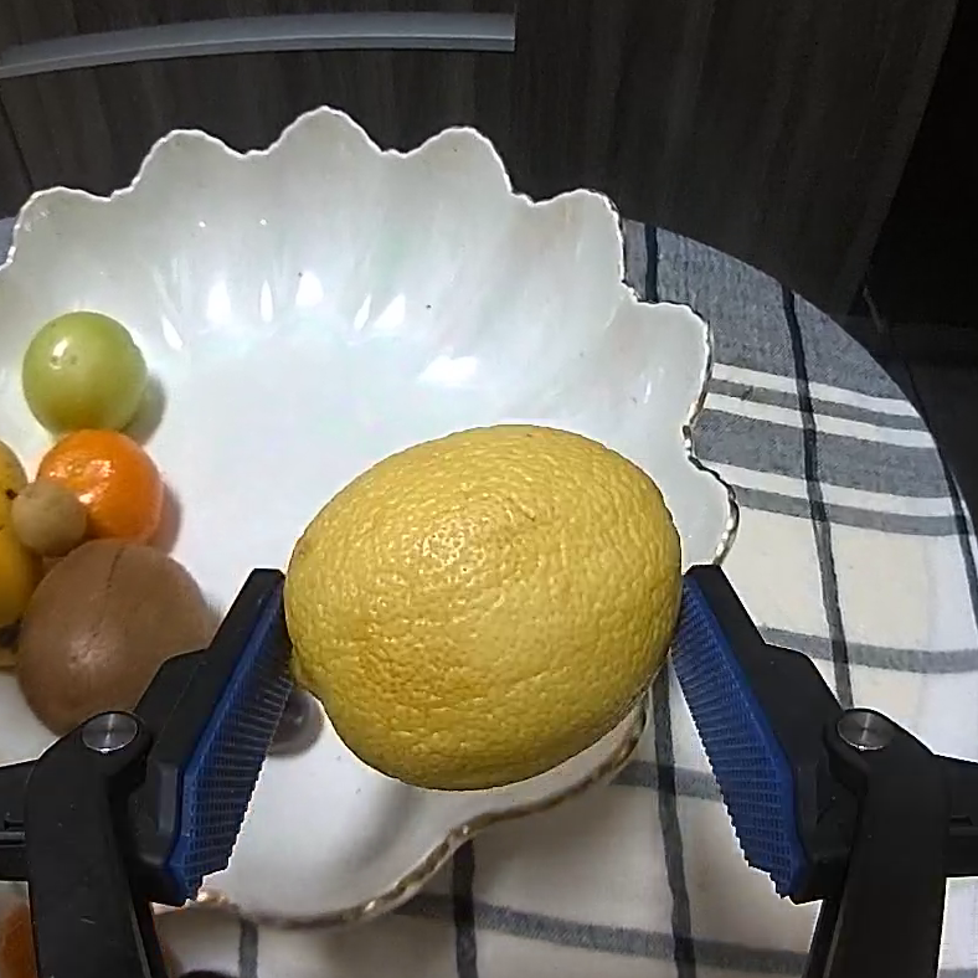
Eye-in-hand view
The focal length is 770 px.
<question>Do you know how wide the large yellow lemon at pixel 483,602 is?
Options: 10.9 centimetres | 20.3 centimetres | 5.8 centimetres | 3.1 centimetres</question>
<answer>5.8 centimetres</answer>
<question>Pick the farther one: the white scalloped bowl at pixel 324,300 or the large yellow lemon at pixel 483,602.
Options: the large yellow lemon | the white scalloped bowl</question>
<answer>the white scalloped bowl</answer>
